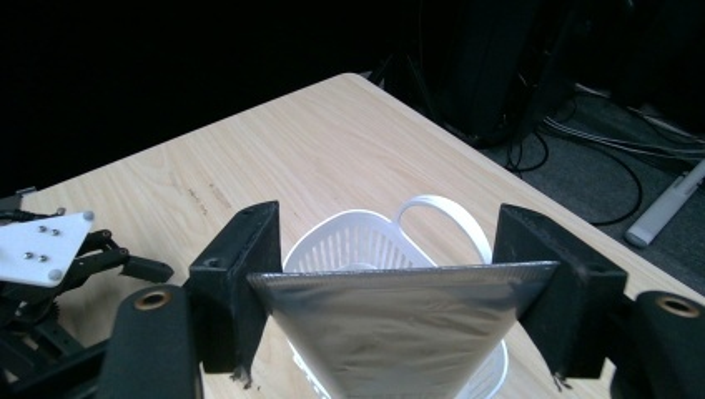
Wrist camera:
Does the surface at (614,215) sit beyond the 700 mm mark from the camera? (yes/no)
yes
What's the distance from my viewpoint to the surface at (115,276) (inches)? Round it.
14 in
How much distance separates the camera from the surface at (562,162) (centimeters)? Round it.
148 cm
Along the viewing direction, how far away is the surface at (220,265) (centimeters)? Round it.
7 cm
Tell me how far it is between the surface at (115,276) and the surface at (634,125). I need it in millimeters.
2052 mm
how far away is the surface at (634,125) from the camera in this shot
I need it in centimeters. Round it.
165 cm
